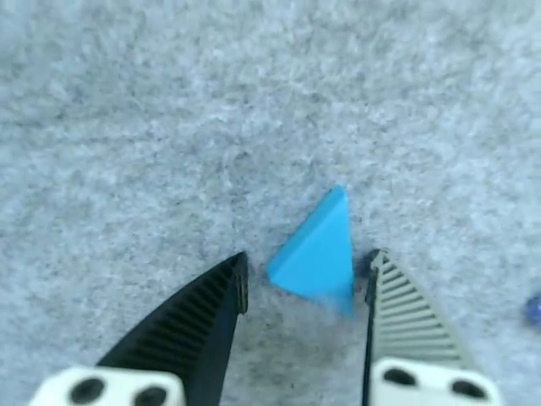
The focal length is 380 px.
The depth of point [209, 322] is 99 mm.
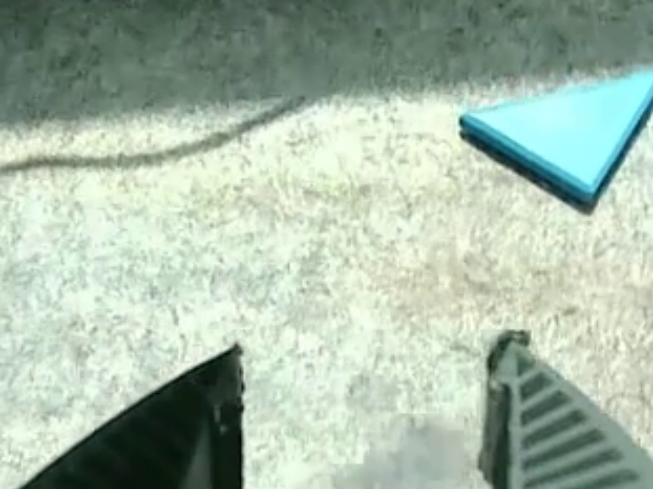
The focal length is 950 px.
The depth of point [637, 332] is 209 mm.
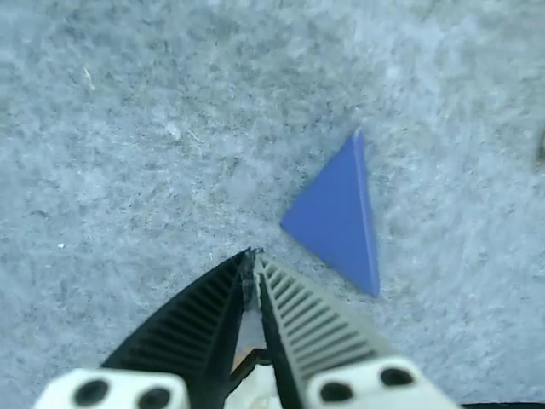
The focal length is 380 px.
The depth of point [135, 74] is 125 mm.
